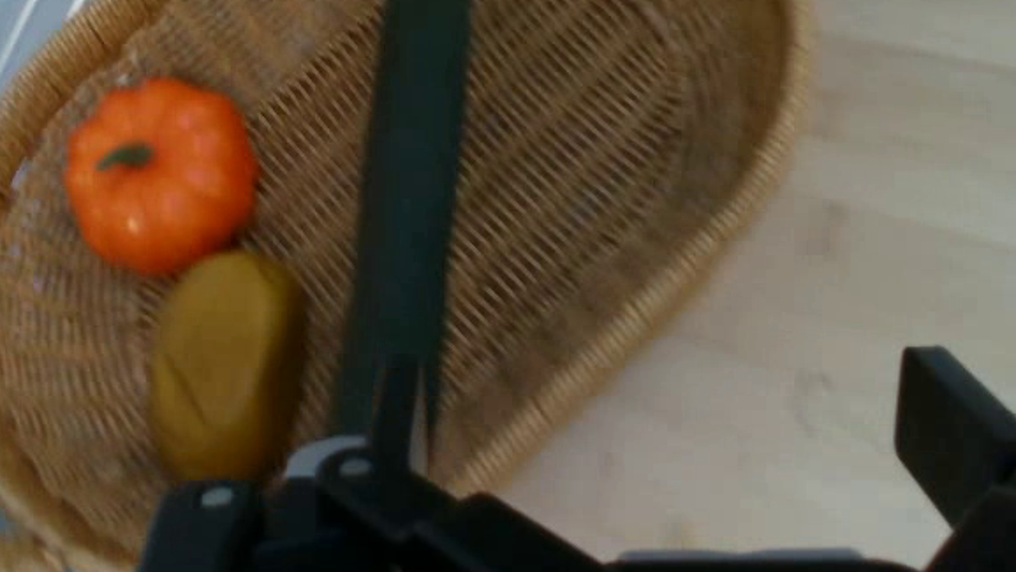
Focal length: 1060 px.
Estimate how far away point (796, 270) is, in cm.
40.6
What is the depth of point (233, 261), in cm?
40.8
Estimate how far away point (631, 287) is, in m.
0.40
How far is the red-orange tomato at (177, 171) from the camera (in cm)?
42.5
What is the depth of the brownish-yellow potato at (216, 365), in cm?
39.5
